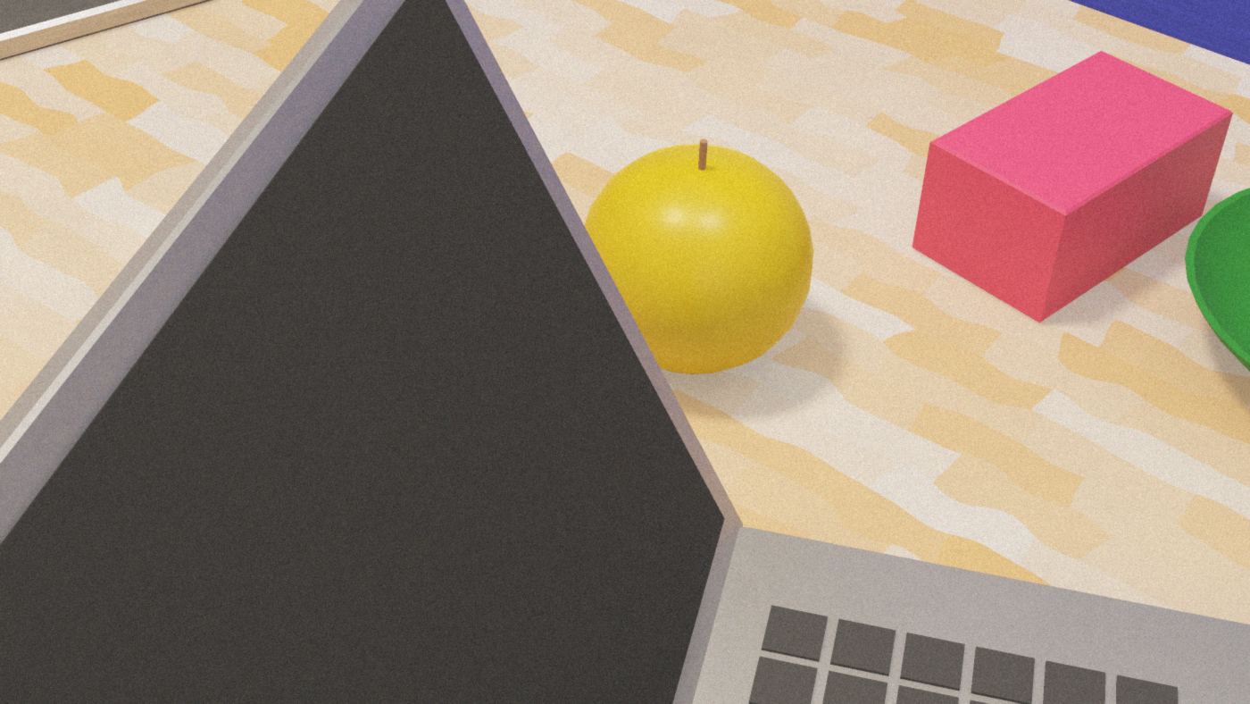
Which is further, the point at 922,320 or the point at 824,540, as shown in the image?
the point at 922,320

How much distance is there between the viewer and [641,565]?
0.43 m

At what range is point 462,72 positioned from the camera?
39.5cm

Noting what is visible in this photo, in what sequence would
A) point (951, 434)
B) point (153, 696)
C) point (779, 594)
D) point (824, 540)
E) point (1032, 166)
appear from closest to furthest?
point (153, 696)
point (779, 594)
point (824, 540)
point (951, 434)
point (1032, 166)

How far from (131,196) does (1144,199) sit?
37.6 centimetres

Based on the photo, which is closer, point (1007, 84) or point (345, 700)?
point (345, 700)

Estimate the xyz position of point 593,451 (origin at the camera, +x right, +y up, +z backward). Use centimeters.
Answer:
(-0.8, -2.5, -41.6)

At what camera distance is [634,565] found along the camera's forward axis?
1.389ft

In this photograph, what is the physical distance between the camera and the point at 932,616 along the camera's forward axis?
46.4 cm

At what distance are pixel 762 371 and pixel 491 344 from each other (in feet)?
0.65

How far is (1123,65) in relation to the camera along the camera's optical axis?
633 millimetres

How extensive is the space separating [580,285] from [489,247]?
4.4cm

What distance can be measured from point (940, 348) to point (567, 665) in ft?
0.78

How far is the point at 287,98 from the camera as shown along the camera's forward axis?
33.1 centimetres

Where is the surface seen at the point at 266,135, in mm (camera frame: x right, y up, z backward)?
(-70, 42, -323)

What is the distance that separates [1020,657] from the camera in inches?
17.82

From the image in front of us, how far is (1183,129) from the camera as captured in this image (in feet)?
1.96
